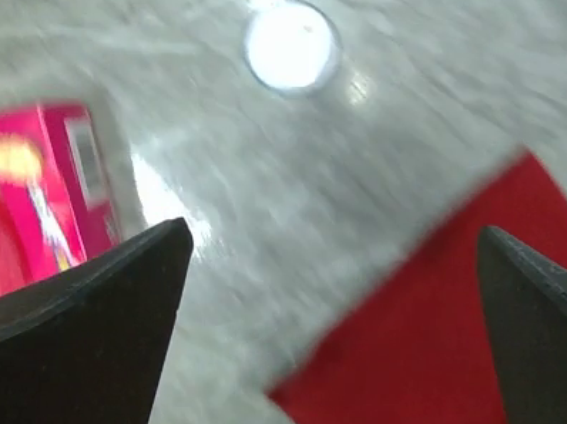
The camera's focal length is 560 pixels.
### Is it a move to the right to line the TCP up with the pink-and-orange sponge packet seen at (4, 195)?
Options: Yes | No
No

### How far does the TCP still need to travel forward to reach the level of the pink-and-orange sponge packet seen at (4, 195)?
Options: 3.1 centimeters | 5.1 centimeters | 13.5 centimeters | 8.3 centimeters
5.1 centimeters

